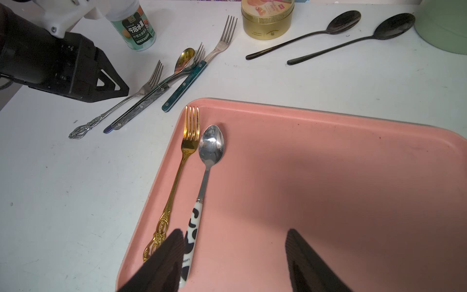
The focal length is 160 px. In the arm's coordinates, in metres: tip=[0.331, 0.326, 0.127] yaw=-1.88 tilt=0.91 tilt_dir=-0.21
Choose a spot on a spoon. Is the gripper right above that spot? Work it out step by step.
Spoon: pixel (211, 146)
Where the gripper would land: (245, 232)
Gap right in the picture ≈ -0.046 m
Gap up in the picture ≈ 0.100 m
Picture right, in the arm's axes = (cos(yaw), sin(yaw)) = (cos(-1.88), sin(-1.88)) = (-0.304, -0.953)
Picture up, in the arm's axes = (-sin(yaw), cos(yaw)) = (0.953, -0.304)
Move = gap right * picture right + gap up * picture up = -0.046 * (-0.304, -0.953) + 0.100 * (0.953, -0.304) = (0.109, 0.013) m
Goal = tip + move = (0.331, 0.326) + (0.109, 0.013) = (0.440, 0.339) m
Distance to move = sqrt(0.109^2 + 0.013^2) = 0.110 m
Lined up (within 0.02 m)? 0.110 >= 0.02, so no
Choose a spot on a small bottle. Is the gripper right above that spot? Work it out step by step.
Small bottle: pixel (137, 28)
Where the gripper would land: (245, 232)
Gap right in the picture ≈ -0.202 m
Gap up in the picture ≈ 0.332 m
Picture right, in the arm's axes = (cos(yaw), sin(yaw)) = (cos(-1.88), sin(-1.88)) = (-0.304, -0.953)
Picture up, in the arm's axes = (-sin(yaw), cos(yaw)) = (0.953, -0.304)
Move = gap right * picture right + gap up * picture up = -0.202 * (-0.304, -0.953) + 0.332 * (0.953, -0.304) = (0.378, 0.092) m
Goal = tip + move = (0.331, 0.326) + (0.378, 0.092) = (0.709, 0.418) m
Distance to move = sqrt(0.378^2 + 0.092^2) = 0.389 m
Lined up (within 0.02 m)? 0.389 >= 0.02, so no
